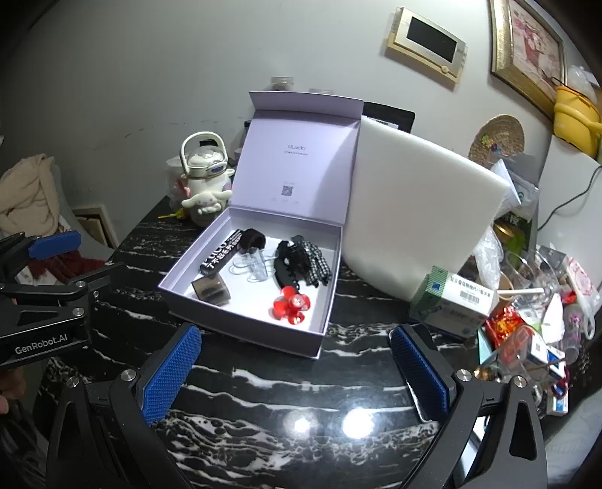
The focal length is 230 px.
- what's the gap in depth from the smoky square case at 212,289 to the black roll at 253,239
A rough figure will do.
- 8 cm.
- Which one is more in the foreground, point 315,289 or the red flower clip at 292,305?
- The red flower clip at 292,305.
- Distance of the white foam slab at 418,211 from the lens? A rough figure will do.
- 27 cm.
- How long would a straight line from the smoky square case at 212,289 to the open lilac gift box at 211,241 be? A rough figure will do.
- 12 cm.
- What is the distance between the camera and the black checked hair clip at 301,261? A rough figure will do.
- 35 cm.
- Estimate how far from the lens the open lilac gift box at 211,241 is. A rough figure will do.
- 39 cm.
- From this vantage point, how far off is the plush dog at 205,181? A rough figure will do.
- 39 cm.
